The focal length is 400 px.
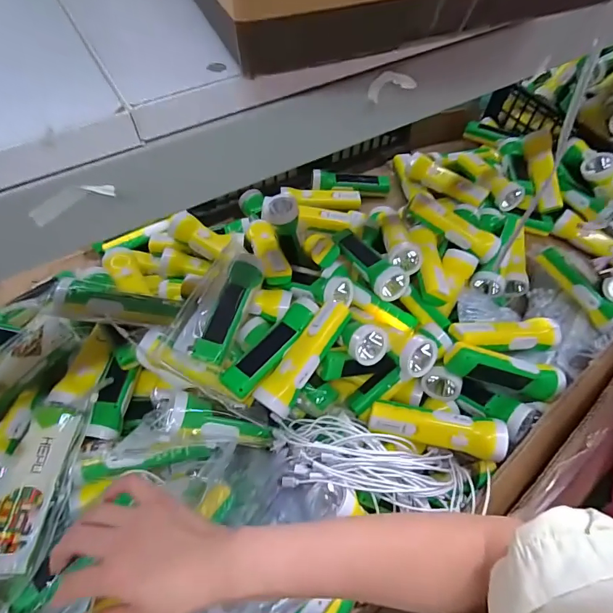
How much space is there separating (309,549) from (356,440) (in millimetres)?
177

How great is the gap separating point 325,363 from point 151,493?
0.914ft

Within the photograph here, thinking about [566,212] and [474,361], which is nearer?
[474,361]

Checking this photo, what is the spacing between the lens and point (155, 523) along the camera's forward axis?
11.82 inches

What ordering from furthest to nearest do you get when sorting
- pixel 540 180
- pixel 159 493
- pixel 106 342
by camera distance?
pixel 540 180 → pixel 106 342 → pixel 159 493

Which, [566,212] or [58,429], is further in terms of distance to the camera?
[566,212]

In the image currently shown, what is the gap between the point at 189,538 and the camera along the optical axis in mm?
296

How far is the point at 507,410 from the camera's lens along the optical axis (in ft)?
1.71

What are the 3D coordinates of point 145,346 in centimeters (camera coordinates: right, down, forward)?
(-20.3, 5.0, 49.9)

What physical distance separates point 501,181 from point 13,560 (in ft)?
3.01

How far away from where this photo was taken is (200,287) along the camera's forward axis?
1.841 ft

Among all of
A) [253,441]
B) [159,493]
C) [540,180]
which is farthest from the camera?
[540,180]

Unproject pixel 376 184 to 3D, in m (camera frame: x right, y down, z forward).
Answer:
(0.145, -0.254, 0.819)

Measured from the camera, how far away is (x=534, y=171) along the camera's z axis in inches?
30.45

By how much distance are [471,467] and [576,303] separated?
1.137 ft

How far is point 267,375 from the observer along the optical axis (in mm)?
508

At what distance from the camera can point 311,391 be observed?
532 millimetres

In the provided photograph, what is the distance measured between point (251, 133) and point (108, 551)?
303 millimetres

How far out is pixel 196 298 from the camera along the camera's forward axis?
1.819 feet

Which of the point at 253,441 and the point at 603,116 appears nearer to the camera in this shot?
the point at 253,441

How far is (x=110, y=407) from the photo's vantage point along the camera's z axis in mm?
550

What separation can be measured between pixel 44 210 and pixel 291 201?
47.6 centimetres

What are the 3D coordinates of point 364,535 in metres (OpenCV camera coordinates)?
(0.046, 0.182, 0.315)
